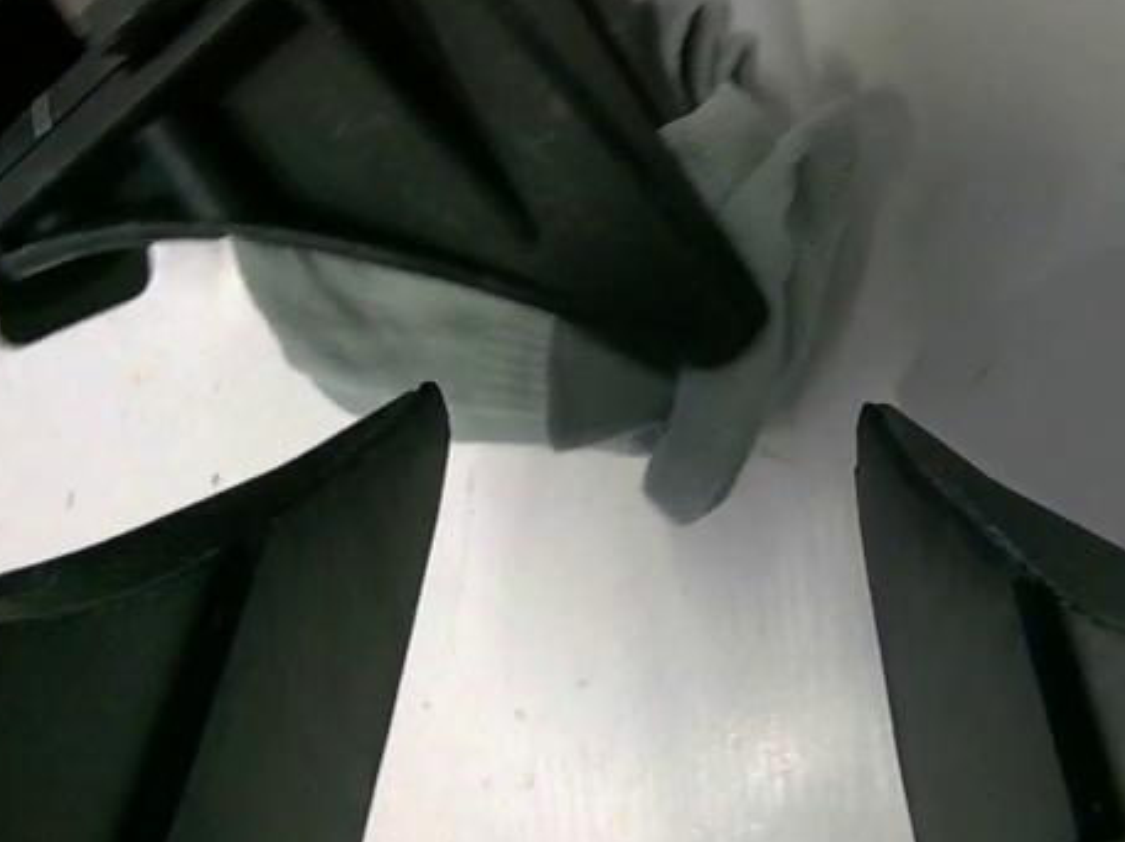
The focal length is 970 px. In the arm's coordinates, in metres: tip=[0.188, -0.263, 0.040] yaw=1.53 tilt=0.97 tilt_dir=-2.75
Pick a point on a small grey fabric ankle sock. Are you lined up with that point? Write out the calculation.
Small grey fabric ankle sock: pixel (372, 331)
Spot straight below the gripper: (744, 399)
Offset right in the picture ≈ -0.059 m
Offset up in the picture ≈ 0.012 m
Picture right, in the arm's axes = (cos(yaw), sin(yaw)) = (cos(1.53), sin(1.53)) = (0.041, 0.999)
Picture up, in the arm's axes = (-sin(yaw), cos(yaw)) = (-0.999, 0.041)
Move = offset right × picture right + offset up × picture up = -0.059 × (0.041, 0.999) + 0.012 × (-0.999, 0.041) = (-0.014, -0.058) m
Target = tip + move = (0.188, -0.263) + (-0.014, -0.058) = (0.174, -0.321) m
Distance to move = √((-0.014)² + (-0.058)²) = 0.060 m
Lined up (within 0.02 m)? 0.060 ≥ 0.02, so no
